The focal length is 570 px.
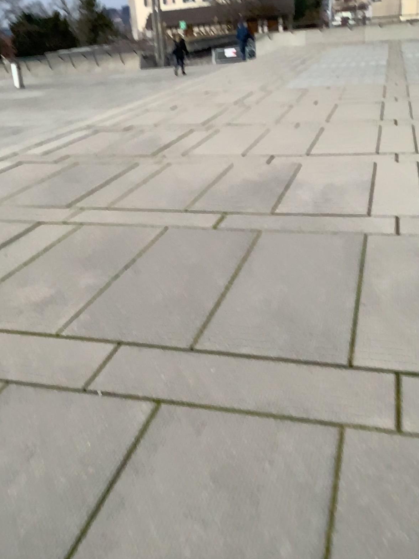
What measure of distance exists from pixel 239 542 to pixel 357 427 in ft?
2.28

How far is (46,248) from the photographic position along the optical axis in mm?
4249

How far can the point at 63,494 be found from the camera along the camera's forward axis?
1.97 metres

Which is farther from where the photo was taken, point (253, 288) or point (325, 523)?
point (253, 288)

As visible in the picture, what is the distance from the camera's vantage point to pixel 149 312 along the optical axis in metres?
3.18

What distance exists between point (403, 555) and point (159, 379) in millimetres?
1251

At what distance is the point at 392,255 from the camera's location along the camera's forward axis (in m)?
3.68

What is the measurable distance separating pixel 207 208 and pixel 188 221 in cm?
33

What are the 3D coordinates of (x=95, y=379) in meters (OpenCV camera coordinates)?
(-0.52, 0.46, 2.61)

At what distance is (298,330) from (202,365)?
0.55 m

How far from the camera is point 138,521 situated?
72.7 inches

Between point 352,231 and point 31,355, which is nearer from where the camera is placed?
point 31,355

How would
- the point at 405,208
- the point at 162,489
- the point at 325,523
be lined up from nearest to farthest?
the point at 325,523 → the point at 162,489 → the point at 405,208

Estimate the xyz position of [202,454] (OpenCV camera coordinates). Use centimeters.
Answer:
(-3, 64, 211)

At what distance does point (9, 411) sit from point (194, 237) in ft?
7.10

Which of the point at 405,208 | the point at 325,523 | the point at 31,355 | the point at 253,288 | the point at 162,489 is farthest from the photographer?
the point at 405,208

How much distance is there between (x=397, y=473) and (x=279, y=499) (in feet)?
1.38

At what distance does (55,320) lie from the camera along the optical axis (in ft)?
10.4

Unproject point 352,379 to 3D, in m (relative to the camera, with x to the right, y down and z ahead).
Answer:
(0.62, 0.43, 2.48)

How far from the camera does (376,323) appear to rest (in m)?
2.89

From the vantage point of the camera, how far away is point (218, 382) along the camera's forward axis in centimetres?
253

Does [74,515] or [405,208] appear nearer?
[74,515]

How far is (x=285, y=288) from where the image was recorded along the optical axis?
11.0ft
